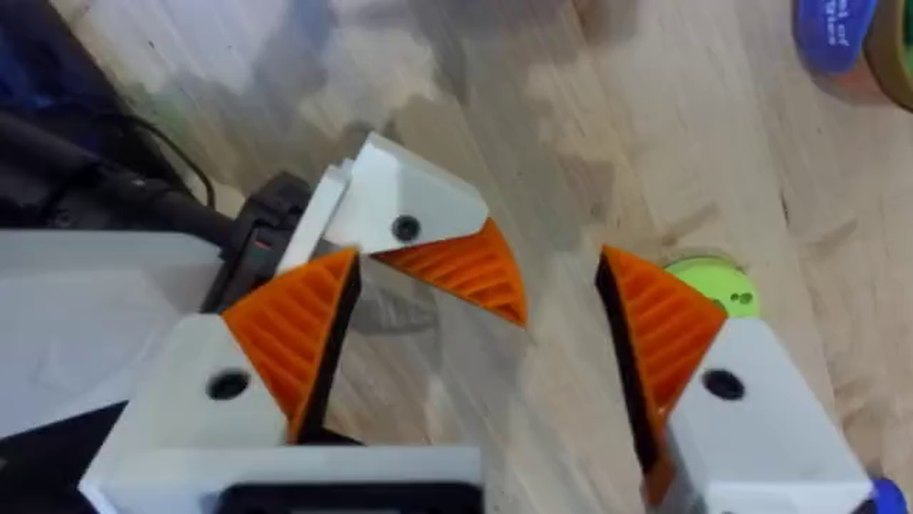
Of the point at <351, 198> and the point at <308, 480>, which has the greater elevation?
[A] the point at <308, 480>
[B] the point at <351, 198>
[A] the point at <308, 480>
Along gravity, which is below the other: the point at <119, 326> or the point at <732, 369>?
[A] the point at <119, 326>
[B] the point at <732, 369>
[A] the point at <119, 326>
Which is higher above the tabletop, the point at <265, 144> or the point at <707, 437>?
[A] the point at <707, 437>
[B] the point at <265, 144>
[A] the point at <707, 437>
